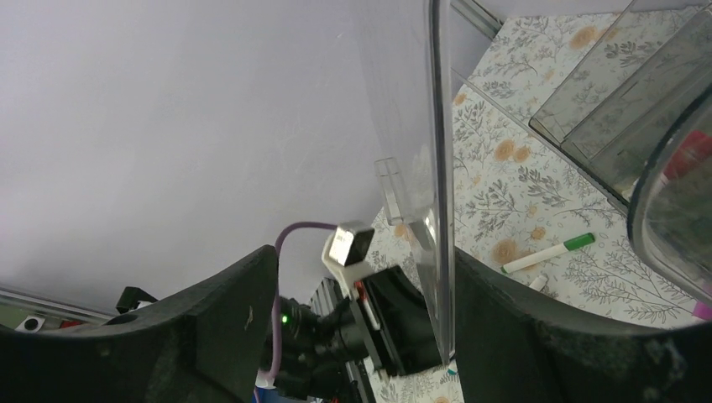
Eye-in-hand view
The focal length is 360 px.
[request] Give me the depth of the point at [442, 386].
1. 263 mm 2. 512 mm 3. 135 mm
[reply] 2
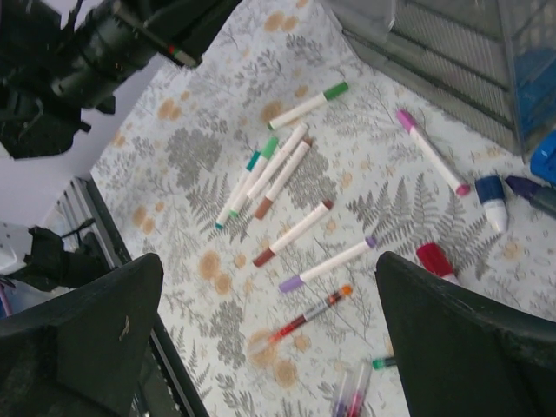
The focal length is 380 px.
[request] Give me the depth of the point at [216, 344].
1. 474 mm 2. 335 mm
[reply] 1
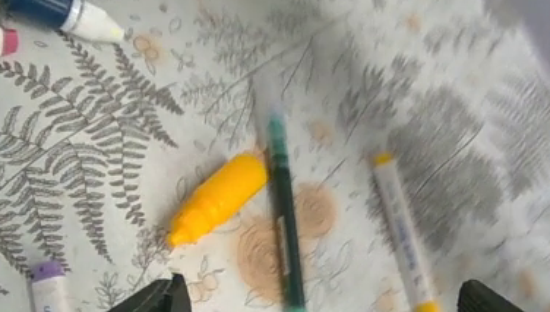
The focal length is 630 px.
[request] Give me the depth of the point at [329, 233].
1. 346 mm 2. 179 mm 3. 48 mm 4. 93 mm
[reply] 1
